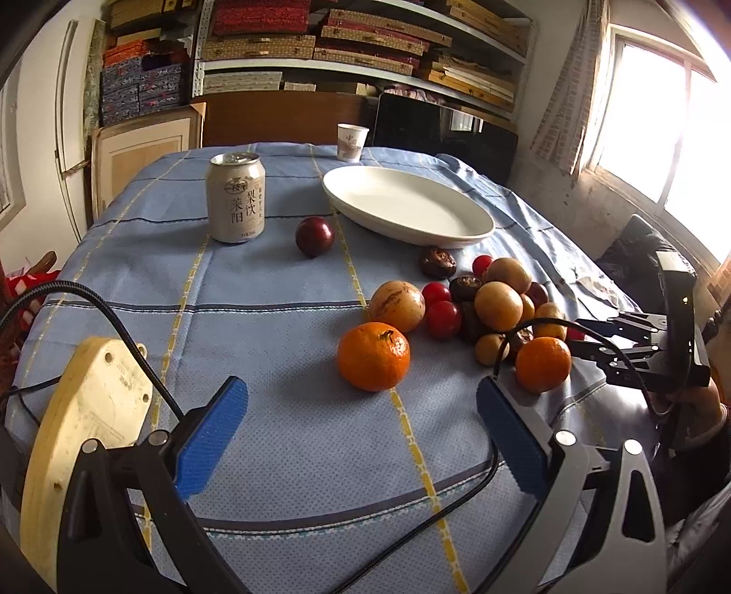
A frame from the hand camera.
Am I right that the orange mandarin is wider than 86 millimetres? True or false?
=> false
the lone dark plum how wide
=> I'd estimate 38 millimetres.
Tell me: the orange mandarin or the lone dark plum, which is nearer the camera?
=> It's the orange mandarin.
